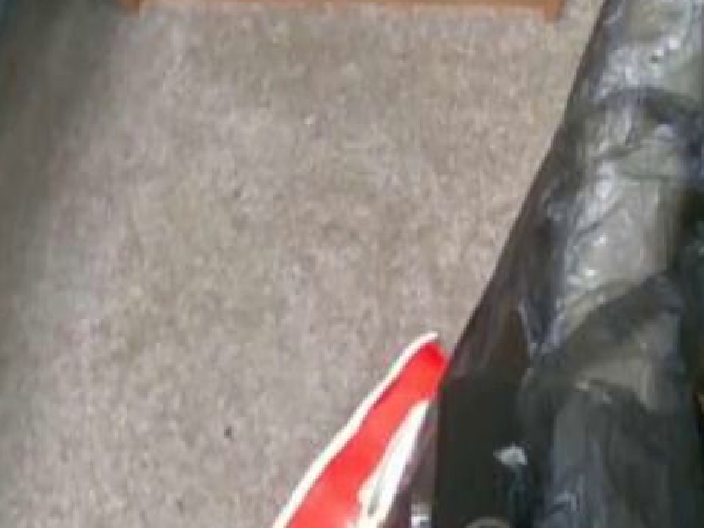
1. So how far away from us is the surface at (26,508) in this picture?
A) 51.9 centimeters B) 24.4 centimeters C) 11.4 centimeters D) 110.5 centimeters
A) 51.9 centimeters
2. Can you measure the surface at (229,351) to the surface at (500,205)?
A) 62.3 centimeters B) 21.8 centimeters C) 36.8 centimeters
B) 21.8 centimeters
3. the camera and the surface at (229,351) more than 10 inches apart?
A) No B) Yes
B) Yes
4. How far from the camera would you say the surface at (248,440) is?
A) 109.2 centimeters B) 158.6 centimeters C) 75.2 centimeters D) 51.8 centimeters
D) 51.8 centimeters
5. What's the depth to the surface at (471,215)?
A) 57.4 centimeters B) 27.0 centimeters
A) 57.4 centimeters
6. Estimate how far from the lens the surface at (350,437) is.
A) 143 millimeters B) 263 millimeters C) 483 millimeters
C) 483 millimeters
